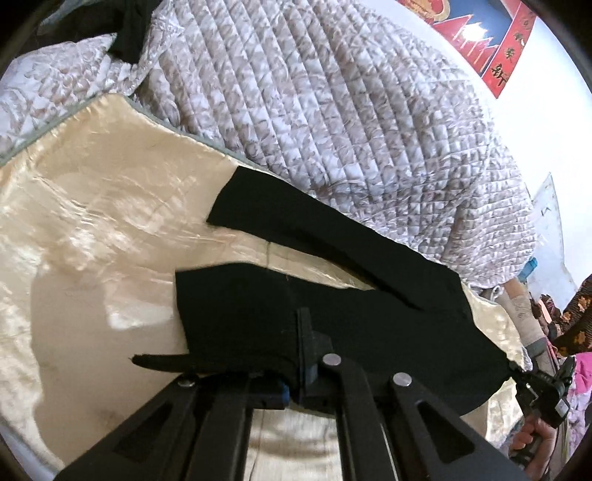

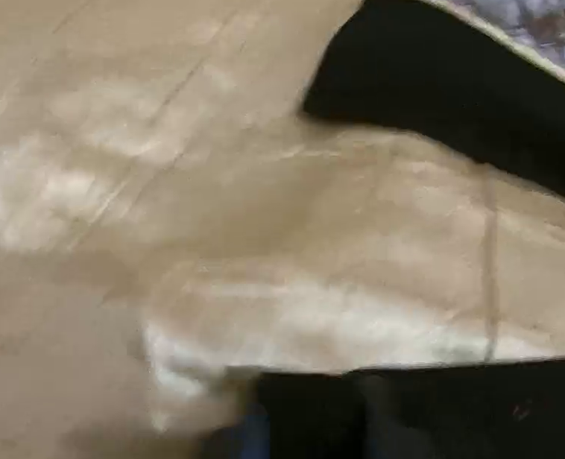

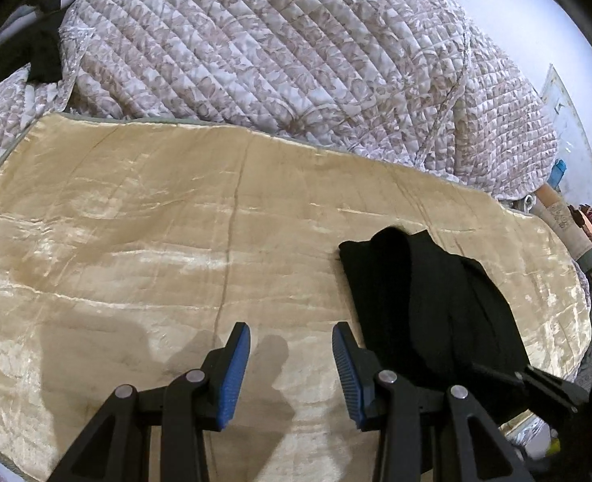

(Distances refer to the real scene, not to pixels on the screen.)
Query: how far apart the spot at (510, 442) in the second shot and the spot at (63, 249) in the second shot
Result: Somewhere around 152 mm.
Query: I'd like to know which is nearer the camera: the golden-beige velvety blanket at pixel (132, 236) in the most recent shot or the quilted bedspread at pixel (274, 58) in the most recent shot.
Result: The golden-beige velvety blanket, it seems.
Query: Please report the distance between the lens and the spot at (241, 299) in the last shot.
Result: I'd estimate 167 mm.
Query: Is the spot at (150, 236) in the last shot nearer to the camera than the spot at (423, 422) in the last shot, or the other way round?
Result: The closer one is the spot at (423, 422) in the last shot.
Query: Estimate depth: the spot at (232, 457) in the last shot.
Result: About 92 mm from the camera.
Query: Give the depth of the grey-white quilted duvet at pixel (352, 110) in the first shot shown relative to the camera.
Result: The camera is 370 mm from the grey-white quilted duvet at pixel (352, 110) in the first shot shown.
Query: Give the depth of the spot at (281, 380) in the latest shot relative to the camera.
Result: It's about 133 mm away.
